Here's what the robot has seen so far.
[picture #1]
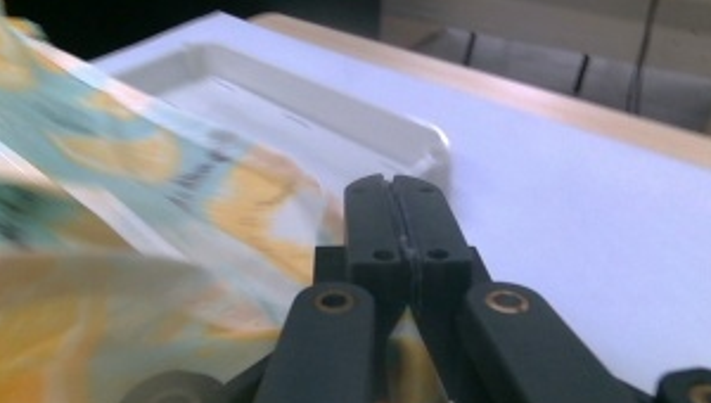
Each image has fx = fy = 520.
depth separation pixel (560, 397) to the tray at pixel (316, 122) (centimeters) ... 37.2
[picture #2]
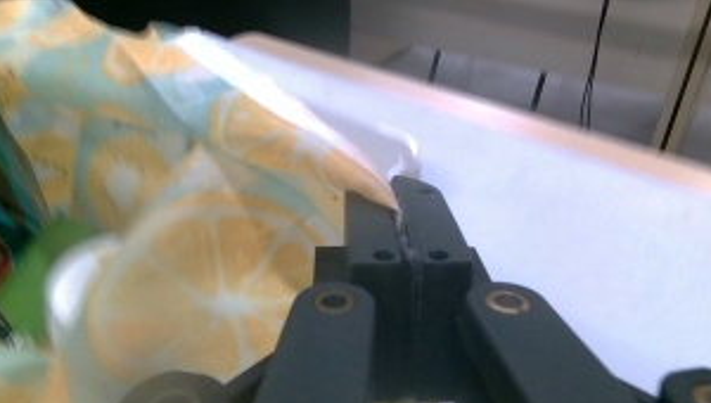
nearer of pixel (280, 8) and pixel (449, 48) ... pixel (280, 8)
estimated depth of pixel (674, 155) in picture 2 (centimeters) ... 147.6
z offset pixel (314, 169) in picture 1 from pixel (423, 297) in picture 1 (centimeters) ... 29.4
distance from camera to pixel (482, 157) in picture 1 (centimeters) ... 37.1
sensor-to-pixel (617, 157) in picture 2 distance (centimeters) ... 45.7
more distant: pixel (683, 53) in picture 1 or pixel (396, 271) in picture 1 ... pixel (683, 53) in picture 1
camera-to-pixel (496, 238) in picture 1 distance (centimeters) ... 30.6
